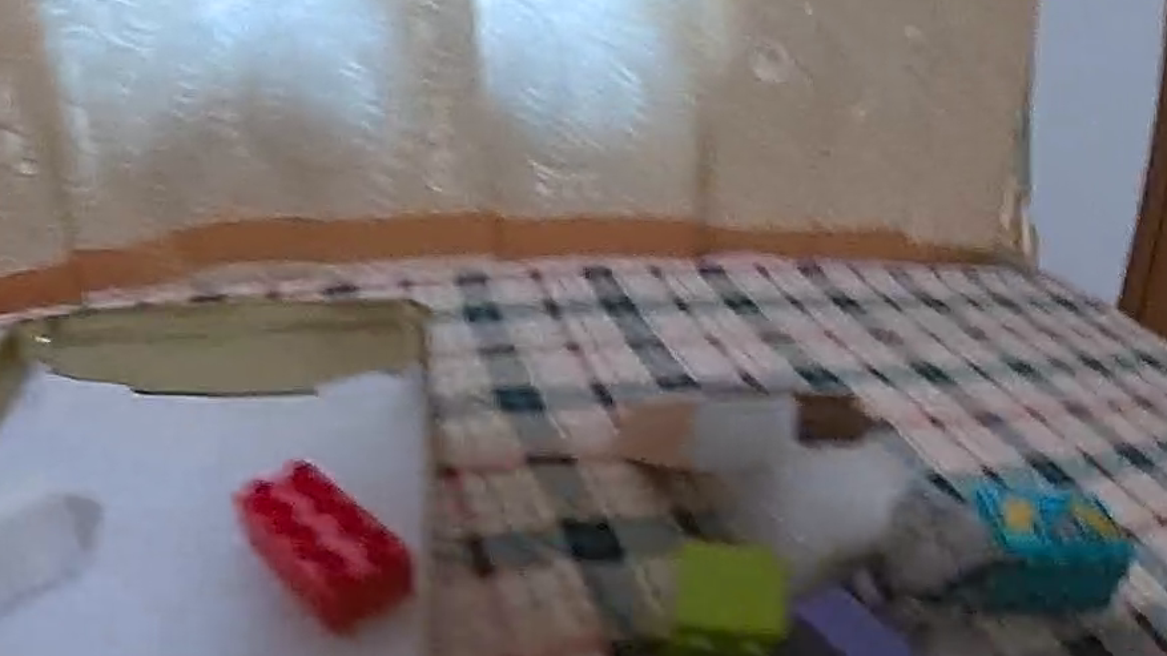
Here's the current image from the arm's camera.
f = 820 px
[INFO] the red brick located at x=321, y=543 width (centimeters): 3.6
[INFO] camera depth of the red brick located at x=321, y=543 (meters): 0.247
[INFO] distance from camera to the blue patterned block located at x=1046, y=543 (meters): 0.235
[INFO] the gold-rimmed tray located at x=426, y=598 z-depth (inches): 9.6
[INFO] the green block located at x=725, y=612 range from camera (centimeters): 21.3
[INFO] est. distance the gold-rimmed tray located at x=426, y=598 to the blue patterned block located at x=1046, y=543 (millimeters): 216
